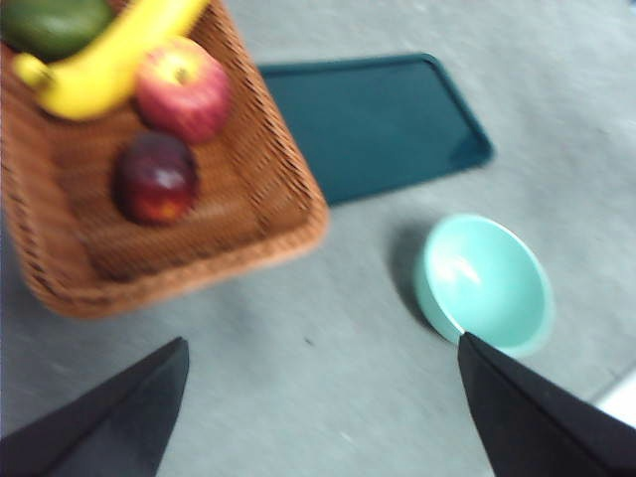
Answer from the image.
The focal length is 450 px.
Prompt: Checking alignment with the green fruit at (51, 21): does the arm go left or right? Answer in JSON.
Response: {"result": "left"}

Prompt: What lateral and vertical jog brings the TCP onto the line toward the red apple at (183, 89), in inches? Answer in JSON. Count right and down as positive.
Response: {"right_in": -4.1, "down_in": -2.3}

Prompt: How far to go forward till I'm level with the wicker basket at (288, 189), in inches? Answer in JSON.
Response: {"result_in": 9.5}

